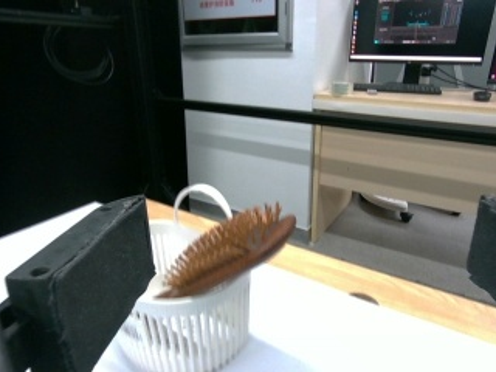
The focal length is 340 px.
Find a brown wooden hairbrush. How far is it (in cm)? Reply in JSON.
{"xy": [250, 236], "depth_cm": 26.2}
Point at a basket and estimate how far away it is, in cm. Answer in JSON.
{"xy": [183, 334], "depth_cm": 29.0}
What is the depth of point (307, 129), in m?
1.504
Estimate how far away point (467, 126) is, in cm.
101.3
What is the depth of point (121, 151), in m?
1.614
